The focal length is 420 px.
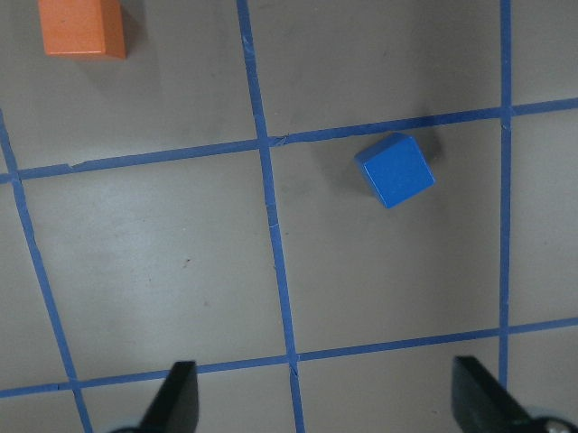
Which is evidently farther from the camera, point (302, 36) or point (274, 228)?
point (274, 228)

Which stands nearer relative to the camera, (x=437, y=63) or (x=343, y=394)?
(x=437, y=63)

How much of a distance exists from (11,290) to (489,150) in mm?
511

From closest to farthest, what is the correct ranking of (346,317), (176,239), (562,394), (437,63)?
(437,63) < (176,239) < (346,317) < (562,394)

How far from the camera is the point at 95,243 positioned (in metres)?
0.428

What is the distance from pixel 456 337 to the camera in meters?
0.467

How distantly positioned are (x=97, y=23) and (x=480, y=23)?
333 millimetres

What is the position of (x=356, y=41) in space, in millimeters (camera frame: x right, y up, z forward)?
(60, 161, 386)

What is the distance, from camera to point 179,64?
1.270 feet

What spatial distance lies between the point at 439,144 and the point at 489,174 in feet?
0.202

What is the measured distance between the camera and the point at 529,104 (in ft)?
1.325

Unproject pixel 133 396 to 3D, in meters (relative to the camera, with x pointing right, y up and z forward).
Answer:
(-0.179, -0.204, 0.475)

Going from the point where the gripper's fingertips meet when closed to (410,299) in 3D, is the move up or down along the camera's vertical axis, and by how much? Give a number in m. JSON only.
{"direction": "down", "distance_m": 0.032}

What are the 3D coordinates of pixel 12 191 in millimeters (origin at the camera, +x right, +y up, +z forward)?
(-275, 25, 413)

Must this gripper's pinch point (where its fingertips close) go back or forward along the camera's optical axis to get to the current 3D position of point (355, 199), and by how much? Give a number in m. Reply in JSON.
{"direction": "forward", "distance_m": 0.263}

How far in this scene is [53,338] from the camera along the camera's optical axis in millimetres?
454

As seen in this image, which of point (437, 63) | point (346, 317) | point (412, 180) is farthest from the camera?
point (346, 317)

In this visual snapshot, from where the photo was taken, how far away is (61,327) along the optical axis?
0.451m

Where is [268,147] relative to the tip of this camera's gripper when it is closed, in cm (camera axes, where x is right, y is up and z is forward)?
(-3.3, 12.5, 24.8)

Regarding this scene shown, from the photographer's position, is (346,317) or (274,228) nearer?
(274,228)

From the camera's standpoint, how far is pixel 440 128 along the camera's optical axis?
408mm

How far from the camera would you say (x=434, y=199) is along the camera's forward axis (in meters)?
0.426

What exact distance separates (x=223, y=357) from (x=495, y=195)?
33.6cm

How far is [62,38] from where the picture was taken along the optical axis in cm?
33.4

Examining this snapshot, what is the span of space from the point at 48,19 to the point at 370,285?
37.9 cm

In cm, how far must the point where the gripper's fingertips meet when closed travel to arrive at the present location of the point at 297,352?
32.0

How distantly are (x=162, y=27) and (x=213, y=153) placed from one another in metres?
0.121
